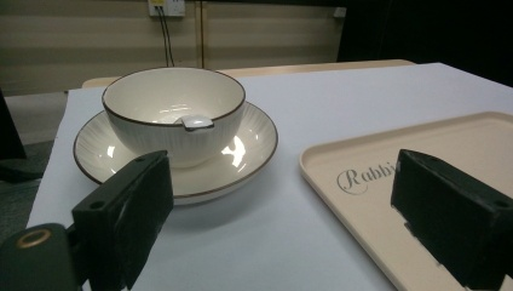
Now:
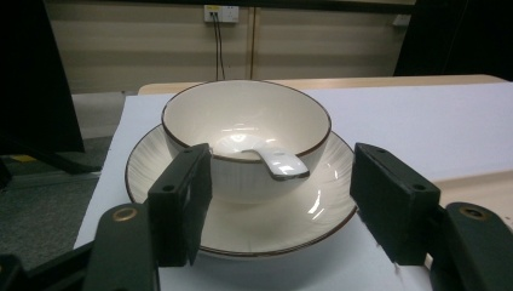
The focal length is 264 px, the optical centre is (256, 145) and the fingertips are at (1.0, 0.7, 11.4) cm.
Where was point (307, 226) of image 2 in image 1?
[233, 176]
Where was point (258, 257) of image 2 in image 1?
[188, 196]
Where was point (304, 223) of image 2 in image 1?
[231, 176]
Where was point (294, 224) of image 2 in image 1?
[224, 178]
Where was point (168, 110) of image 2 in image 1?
[109, 93]
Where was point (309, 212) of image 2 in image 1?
[235, 167]
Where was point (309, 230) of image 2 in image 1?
[233, 179]
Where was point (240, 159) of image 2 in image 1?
[167, 124]
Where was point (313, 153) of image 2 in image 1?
[228, 117]
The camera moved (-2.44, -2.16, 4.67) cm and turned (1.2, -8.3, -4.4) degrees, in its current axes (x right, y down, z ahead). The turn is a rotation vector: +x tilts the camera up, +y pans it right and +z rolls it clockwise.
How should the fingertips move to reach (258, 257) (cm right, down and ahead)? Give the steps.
In image 1: (188, 196)
Lens distortion: small
With the camera's turn undone = (188, 196) rotated by (-1.2, 8.3, 4.4) degrees = (224, 196)
Parallax in y = 196 - 257 = -61 px
Pixels from centre = 196 - 145 = 51 px
Depth = (focal length × move down - pixels from centre × move ahead) / parallax = (264 × (-2.16) - 51 × 4.67) / (-61) = (-570.24 - 238.17) / (-61) = -808.41 / (-61) = 13.3 cm
Right of the camera = (x - centre x) × depth / focal length = (258 - 256) × 13.3 / 264 = 0.1 cm
Down from the camera = (y - centre y) × depth / focal length = (257 - 145) × 13.3 / 264 = 5.6 cm
From the fingertips = (right, down, depth) - fingertips = (0.1, 5.6, 13.3) - (1.0, 0.7, 11.4) = (-0.9, 4.9, 1.9) cm
If I closed now, would that point be between the fingertips? no
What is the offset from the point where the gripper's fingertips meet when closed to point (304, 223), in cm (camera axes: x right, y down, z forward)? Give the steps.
In image 1: (231, 176)
Lens distortion: small
With the camera's turn undone = (231, 176) rotated by (-1.2, 8.3, 4.4) degrees = (267, 181)
Parallax in y = 181 - 223 = -42 px
Pixels from centre = 181 - 145 = 36 px
Depth = (focal length × move down - pixels from centre × move ahead) / parallax = (264 × (-2.16) - 36 × 4.67) / (-42) = (-570.24 - 168.12) / (-42) = -738.36 / (-42) = 17.6 cm
Right of the camera = (x - centre x) × depth / focal length = (304 - 256) × 17.6 / 264 = 3.2 cm
Down from the camera = (y - centre y) × depth / focal length = (223 - 145) × 17.6 / 264 = 5.2 cm
From the fingertips = (right, down, depth) - fingertips = (3.2, 5.2, 17.6) - (1.0, 0.7, 11.4) = (2.2, 4.5, 6.2) cm
If I closed now, would that point be between the fingertips? no
